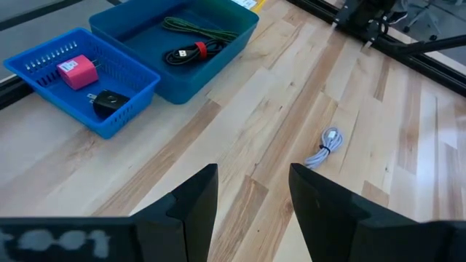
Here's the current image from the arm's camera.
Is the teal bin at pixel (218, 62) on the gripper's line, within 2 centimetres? No.
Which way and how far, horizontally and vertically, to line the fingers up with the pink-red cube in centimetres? 23.3 centimetres to the left and 2.5 centimetres up.
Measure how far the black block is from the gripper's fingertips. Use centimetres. 27.8 centimetres.
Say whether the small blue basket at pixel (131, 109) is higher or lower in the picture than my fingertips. Higher.
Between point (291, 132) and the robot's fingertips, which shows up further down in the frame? The robot's fingertips.
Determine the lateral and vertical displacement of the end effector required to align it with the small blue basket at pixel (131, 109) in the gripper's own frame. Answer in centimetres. 14.9 centimetres to the left and 2.2 centimetres down.
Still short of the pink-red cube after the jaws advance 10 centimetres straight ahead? Yes.
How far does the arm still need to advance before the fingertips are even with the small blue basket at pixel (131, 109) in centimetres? 21.0 centimetres.
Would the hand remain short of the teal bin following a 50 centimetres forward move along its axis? No.
